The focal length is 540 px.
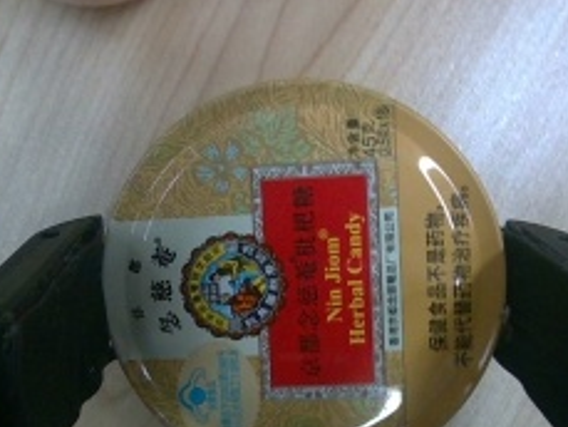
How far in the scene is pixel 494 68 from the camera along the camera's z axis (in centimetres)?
11.5

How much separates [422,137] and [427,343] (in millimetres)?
32

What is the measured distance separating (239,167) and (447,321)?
40mm

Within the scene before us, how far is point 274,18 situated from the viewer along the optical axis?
115 mm

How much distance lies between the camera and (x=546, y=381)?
83 mm

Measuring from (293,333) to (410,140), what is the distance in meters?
0.035

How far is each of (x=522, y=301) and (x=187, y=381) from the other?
0.055 metres

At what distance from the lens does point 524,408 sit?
0.384ft

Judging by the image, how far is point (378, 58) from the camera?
4.54 inches

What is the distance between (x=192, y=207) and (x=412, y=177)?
0.113ft

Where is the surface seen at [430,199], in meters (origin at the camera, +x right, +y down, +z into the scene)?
(0.022, -0.002, 0.084)

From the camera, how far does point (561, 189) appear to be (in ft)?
0.380

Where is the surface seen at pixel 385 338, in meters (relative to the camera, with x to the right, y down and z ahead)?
(0.016, 0.020, 0.085)

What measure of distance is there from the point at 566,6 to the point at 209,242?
89 millimetres

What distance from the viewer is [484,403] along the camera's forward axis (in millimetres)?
117

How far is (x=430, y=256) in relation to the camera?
0.084m

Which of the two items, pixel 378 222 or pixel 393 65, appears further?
pixel 393 65

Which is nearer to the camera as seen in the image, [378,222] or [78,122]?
[378,222]

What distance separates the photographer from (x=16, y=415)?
0.064 meters

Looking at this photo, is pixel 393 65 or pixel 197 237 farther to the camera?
pixel 393 65

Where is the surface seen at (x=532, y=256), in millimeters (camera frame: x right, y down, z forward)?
(38, 7, 85)
